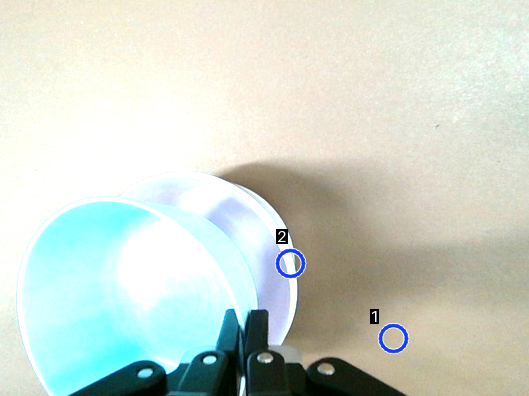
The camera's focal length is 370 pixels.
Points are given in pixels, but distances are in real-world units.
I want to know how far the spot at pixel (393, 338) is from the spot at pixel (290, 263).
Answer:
8.6 cm.
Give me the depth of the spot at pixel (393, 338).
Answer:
22.1 cm.
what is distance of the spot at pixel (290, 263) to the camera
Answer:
19.6 cm.
